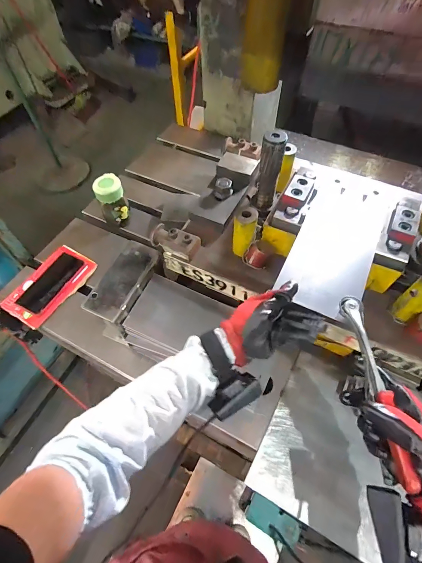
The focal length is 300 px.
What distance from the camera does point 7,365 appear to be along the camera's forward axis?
3.854 ft

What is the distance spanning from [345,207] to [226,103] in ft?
2.01

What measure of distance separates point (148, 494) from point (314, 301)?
1053mm

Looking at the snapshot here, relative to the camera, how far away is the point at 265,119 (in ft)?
3.56

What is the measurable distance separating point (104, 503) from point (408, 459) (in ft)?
0.98

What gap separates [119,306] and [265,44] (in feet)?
1.40

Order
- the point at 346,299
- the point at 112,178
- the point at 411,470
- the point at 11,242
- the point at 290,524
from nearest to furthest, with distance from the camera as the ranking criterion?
the point at 411,470 < the point at 346,299 < the point at 112,178 < the point at 11,242 < the point at 290,524

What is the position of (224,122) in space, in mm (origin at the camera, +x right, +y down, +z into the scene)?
(44, -511, 970)

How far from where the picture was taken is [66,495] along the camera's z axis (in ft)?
0.84

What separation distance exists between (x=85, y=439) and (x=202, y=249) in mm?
369

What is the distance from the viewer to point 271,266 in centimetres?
56.4

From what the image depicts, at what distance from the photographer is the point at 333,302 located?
43.7 cm

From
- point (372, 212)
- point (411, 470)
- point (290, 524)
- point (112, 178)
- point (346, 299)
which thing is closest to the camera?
point (411, 470)

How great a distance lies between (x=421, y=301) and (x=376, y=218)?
0.506 ft

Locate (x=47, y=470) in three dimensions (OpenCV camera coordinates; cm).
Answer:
(-14.3, 16.5, 26.4)

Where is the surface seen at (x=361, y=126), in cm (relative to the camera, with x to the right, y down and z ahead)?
(89.8, -92.6, 179.7)

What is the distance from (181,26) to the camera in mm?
993

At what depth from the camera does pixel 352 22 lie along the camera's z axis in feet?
0.93

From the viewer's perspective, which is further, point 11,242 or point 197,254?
point 11,242

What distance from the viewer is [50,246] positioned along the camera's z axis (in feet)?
2.54

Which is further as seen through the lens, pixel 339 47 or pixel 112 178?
pixel 112 178

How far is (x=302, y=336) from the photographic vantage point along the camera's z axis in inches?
16.98

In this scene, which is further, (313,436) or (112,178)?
(112,178)
